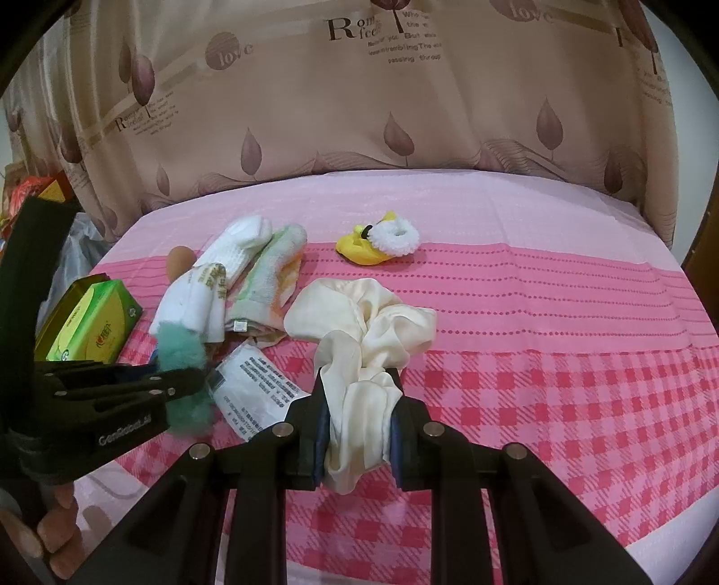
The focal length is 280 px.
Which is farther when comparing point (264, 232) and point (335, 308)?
point (264, 232)

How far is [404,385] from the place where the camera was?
17.9 cm

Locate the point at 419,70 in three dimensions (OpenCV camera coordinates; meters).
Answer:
(0.084, -0.322, 0.273)

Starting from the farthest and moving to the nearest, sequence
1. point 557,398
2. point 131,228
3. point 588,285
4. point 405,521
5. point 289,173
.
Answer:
point 131,228, point 289,173, point 588,285, point 557,398, point 405,521

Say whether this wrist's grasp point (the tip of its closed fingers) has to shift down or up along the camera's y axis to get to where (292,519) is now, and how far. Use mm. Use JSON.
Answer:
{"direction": "down", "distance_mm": 91}

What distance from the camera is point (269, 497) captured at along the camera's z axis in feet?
0.172

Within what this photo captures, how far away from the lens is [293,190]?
423 mm

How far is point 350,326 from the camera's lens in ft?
0.396

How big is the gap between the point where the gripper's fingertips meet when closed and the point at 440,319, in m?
0.107

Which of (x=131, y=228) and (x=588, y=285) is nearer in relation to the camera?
(x=588, y=285)

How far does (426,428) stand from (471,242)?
0.778 ft

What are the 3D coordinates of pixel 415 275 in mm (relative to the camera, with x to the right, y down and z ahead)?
(52, -27, 249)

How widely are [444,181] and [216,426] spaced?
41.3 cm

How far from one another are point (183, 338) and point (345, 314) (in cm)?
12.0

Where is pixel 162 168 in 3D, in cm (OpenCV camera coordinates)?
(-45.7, -31.6, 46.8)

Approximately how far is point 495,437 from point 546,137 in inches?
17.78

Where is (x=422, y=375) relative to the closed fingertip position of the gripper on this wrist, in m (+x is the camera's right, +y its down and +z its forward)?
(0.042, 0.012, 0.053)

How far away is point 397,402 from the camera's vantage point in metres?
0.095

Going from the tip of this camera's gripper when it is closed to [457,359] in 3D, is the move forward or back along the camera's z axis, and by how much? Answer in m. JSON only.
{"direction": "forward", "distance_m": 0.056}

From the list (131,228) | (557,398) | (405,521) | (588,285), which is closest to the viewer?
(405,521)

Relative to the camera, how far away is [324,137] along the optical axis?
39.9 centimetres

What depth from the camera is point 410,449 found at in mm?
75

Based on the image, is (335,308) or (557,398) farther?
(557,398)

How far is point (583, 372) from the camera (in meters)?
0.155

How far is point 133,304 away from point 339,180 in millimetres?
358

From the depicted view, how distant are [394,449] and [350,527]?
0.090 meters

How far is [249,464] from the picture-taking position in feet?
0.204
